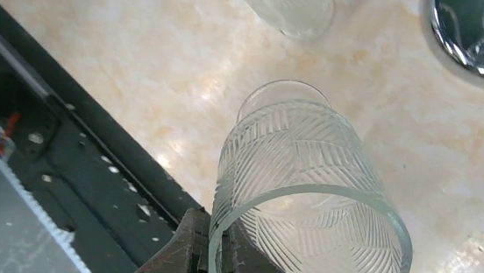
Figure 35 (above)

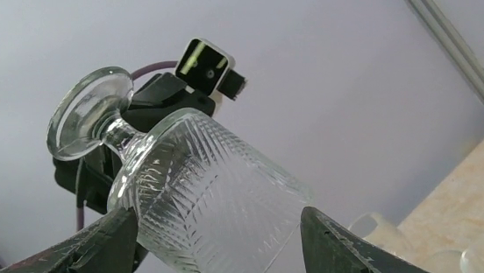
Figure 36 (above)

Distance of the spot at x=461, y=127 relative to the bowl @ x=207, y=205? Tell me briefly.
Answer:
approx 87.7 cm
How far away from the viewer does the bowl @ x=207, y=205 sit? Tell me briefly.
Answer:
That's 17.3 cm.
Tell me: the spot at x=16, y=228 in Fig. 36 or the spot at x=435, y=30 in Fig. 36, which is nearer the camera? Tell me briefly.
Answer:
The spot at x=16, y=228 in Fig. 36, I think.
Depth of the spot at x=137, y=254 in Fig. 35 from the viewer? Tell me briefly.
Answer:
Somewhere near 40.4 cm.
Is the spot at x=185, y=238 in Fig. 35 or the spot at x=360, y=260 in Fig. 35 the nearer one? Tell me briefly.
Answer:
That's the spot at x=185, y=238 in Fig. 35.
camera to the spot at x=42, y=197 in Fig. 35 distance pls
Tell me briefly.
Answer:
That's 46.0 cm.
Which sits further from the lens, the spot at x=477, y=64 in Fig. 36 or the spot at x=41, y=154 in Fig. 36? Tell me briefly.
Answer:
Probably the spot at x=477, y=64 in Fig. 36.
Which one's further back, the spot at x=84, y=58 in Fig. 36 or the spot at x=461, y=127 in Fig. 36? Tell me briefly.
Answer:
Farther: the spot at x=461, y=127 in Fig. 36
